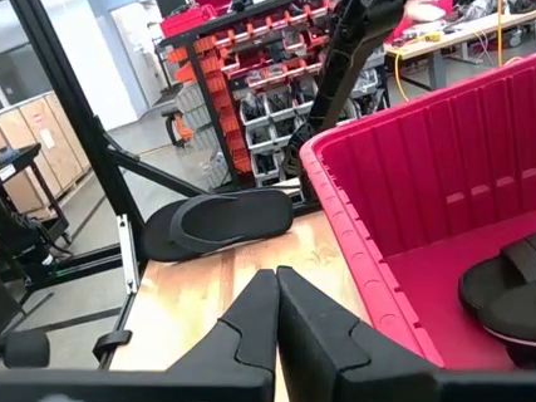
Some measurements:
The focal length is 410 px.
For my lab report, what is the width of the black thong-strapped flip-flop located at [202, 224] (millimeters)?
roughly 96 millimeters
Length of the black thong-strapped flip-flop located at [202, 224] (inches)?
roughly 11.1 inches
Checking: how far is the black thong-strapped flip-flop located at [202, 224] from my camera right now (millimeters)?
roughly 735 millimeters
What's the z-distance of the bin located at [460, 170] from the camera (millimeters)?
roughly 510 millimeters
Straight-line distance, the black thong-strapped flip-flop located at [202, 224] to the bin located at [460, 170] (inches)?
roughly 16.4 inches
